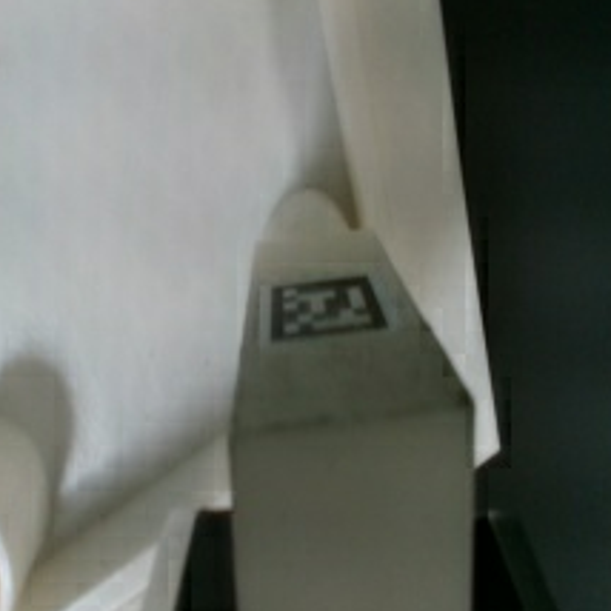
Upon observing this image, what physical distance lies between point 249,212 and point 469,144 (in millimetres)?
74

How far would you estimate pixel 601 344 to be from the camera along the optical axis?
0.169m

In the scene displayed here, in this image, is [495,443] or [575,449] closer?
[495,443]

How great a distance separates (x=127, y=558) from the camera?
144 mm

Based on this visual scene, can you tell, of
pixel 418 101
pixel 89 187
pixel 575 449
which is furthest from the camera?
pixel 575 449

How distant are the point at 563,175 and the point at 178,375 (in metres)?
0.139

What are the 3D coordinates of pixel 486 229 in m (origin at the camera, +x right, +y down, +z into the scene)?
(0.063, -0.015, 0.157)

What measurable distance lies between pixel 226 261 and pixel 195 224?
1.2cm

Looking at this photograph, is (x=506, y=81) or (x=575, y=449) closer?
(x=506, y=81)

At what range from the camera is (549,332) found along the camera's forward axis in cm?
16.6

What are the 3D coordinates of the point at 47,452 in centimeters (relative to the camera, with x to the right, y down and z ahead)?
(-8.9, 2.8, 15.7)

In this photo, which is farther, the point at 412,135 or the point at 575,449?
the point at 575,449

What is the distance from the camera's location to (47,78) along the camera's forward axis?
0.135m

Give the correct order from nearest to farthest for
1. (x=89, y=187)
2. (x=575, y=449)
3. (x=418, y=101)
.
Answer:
(x=418, y=101) < (x=89, y=187) < (x=575, y=449)

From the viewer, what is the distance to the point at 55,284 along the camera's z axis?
0.482 ft

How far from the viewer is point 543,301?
16.4 centimetres

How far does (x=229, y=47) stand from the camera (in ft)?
0.452

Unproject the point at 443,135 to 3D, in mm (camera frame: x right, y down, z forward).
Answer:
(38, -26, 122)

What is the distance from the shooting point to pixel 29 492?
0.151 meters

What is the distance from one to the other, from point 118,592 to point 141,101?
0.086 meters

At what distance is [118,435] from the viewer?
0.519 feet

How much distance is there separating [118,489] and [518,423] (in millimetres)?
148

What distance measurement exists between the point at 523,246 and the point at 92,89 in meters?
0.145
